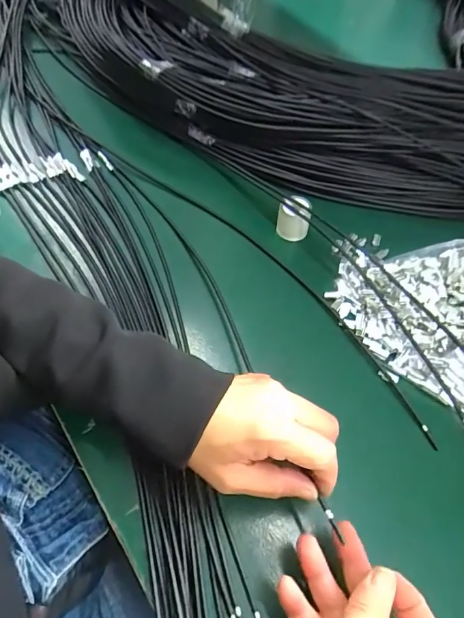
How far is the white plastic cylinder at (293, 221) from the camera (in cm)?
46.4
